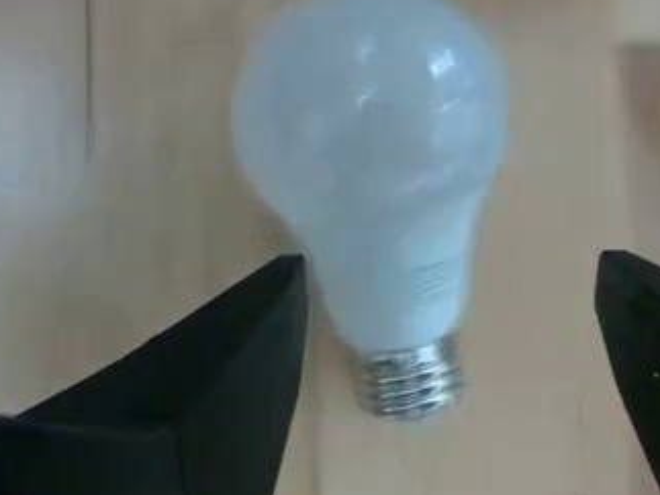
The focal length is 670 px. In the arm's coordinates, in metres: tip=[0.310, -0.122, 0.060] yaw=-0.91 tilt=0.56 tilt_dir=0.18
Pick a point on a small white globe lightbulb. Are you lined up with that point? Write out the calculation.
Small white globe lightbulb: pixel (372, 160)
Where the gripper would land: (405, 279)
Offset right in the picture ≈ -0.009 m
Offset up in the picture ≈ 0.025 m
Picture right, in the arm's axes = (cos(yaw), sin(yaw)) = (cos(-0.91), sin(-0.91)) = (0.614, -0.790)
Picture up, in the arm's axes = (-sin(yaw), cos(yaw)) = (0.790, 0.614)
Move = offset right · picture right + offset up · picture up = -0.009 · (0.614, -0.790) + 0.025 · (0.790, 0.614) = (0.014, 0.022) m
Goal = tip + move = (0.310, -0.122) + (0.014, 0.022) = (0.324, -0.100) m
Length of the move = √(0.014² + 0.022²) = 0.026 m
Lined up (within 0.02 m)? 0.026 ≥ 0.02, so no
